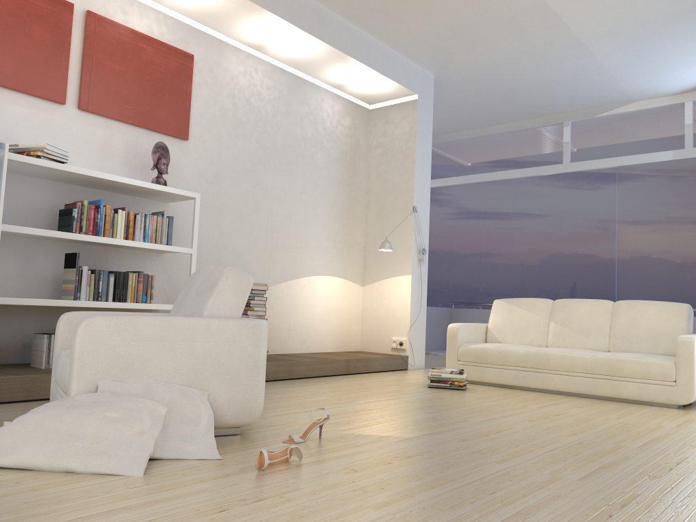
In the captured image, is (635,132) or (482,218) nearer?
(635,132)

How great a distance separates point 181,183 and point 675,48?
5.32 m

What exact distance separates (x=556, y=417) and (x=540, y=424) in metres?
0.35

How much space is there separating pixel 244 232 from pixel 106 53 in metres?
2.01

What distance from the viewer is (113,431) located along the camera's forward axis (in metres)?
2.34

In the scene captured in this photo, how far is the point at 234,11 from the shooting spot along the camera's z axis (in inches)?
210

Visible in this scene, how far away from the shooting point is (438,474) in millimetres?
2438

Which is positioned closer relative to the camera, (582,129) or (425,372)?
(425,372)

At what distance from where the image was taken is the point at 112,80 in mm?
4872

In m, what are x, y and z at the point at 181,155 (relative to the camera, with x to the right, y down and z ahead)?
(-1.50, -0.95, 5.41)

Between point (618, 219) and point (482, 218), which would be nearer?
point (618, 219)

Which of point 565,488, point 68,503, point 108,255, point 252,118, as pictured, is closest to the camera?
point 68,503

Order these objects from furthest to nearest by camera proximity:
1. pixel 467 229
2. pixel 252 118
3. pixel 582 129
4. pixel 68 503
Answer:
pixel 467 229
pixel 582 129
pixel 252 118
pixel 68 503

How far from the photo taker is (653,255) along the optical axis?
774 centimetres

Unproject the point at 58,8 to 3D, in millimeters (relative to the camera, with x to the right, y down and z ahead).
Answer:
(-2182, -1905, 4547)

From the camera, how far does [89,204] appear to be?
4.51m

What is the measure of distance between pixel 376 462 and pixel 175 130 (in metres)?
3.78

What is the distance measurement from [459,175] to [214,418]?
37.7 feet

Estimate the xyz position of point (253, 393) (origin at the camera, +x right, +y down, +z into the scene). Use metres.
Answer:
(-0.46, 0.65, 2.94)

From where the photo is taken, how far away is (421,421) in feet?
11.9

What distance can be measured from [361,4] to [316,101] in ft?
4.31

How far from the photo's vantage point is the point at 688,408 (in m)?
4.69

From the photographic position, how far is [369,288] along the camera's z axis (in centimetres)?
734
